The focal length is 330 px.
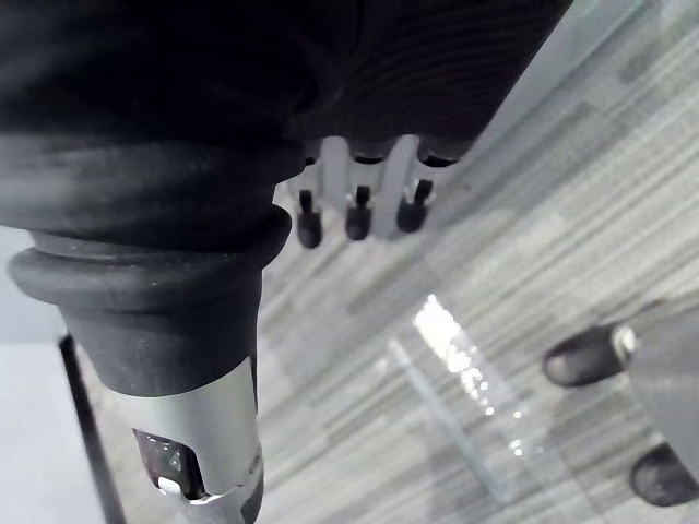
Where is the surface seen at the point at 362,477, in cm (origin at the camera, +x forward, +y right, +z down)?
(62.2, 3.8, 37.6)

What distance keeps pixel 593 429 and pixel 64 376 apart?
1.471 metres

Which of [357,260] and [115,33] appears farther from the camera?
[357,260]

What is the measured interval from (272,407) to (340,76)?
2.524 feet

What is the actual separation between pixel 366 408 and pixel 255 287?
2.046ft

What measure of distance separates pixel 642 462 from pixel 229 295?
61.9 centimetres

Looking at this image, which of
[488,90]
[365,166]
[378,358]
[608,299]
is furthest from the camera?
[378,358]

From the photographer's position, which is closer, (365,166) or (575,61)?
(365,166)

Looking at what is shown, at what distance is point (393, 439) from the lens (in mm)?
602

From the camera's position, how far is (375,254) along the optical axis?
66.4cm

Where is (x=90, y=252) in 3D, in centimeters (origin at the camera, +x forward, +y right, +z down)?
(5.2, -3.9, -0.4)

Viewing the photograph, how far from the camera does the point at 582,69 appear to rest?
0.521m

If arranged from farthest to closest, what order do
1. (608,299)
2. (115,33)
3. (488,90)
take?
1. (608,299)
2. (488,90)
3. (115,33)

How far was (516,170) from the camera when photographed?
55.2 cm

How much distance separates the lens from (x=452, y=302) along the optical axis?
1.906ft

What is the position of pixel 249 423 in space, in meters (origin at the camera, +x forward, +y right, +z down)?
(0.078, -0.022, 0.035)

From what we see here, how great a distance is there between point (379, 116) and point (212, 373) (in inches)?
2.91

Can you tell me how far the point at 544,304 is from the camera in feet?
1.685

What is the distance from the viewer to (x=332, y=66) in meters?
0.060

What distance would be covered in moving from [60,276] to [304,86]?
50mm

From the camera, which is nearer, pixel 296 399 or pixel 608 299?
pixel 608 299

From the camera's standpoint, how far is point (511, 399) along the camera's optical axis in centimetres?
52.3

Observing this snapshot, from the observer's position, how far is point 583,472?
46.9 centimetres
